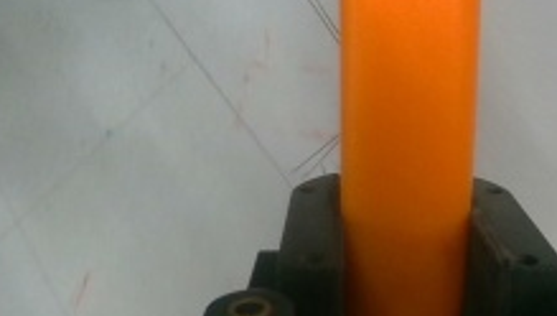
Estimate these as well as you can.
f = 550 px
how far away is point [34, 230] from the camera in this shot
218 millimeters
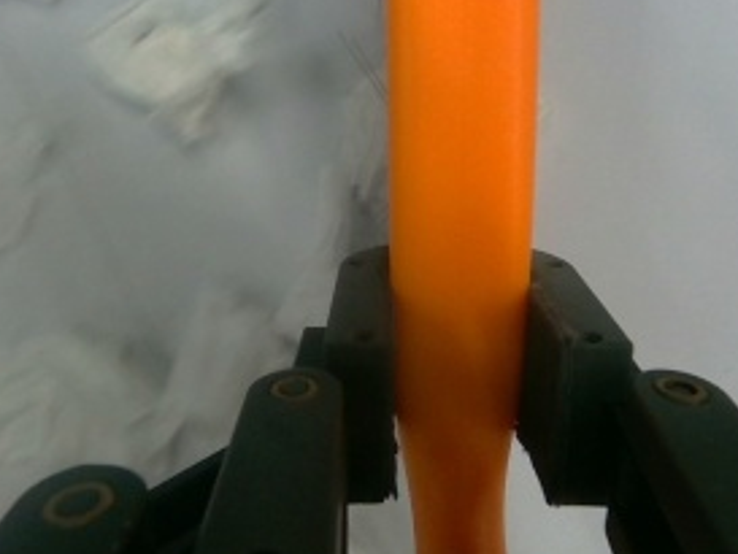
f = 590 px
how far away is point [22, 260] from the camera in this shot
153 millimeters
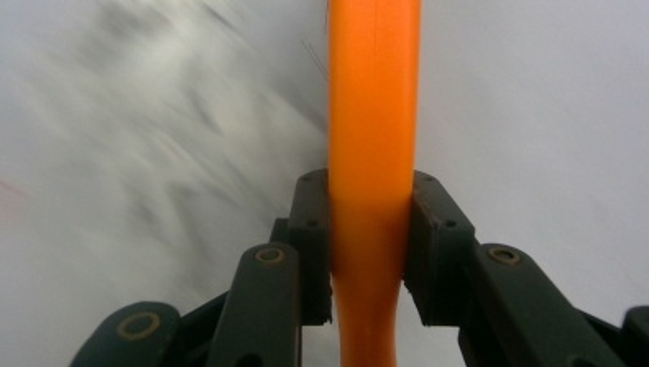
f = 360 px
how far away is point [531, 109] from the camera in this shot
160 millimeters
